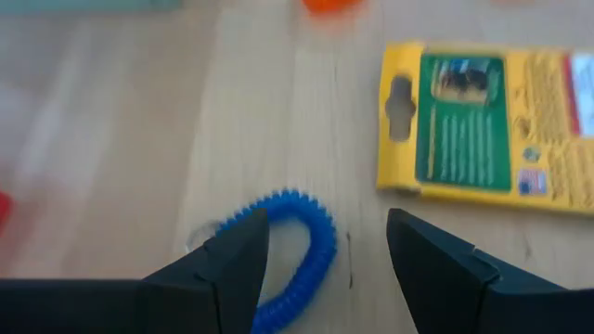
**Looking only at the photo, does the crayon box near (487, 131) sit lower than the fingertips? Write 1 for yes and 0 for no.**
0.

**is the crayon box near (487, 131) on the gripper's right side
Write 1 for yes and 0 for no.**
1

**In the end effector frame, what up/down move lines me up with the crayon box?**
Estimate: 0.031 meters up.

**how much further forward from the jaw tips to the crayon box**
Estimated 0.015 meters.

